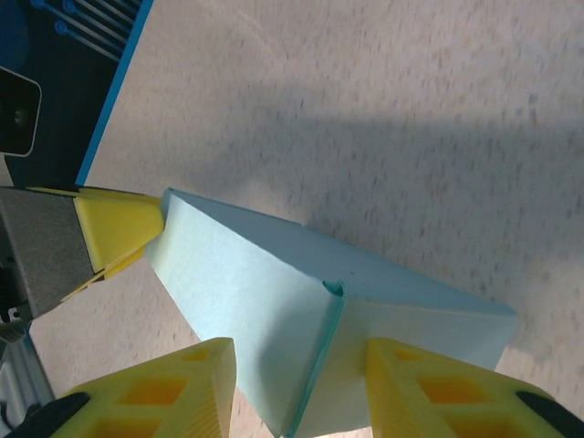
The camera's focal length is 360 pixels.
Which is nearer in depth, the spot at pixel (460, 303) or the spot at pixel (449, 250)?
Answer:
The spot at pixel (460, 303).
Say the depth of the spot at pixel (424, 229).
Answer:
8.4 in.
What's the distance from my viewpoint to the spot at pixel (106, 233)?
Answer:
6.4 in.
What depth does the camera see the spot at pixel (530, 289) at?
Answer:
6.8 in.
Tell me the distance from the viewpoint to the spot at pixel (527, 327).
Answer:
6.7 in.
depth from camera for the spot at pixel (476, 90)
Answer:
8.3 in.
So how far is the spot at pixel (460, 303) from the spot at pixel (449, 250)?
Answer:
2.9 in.
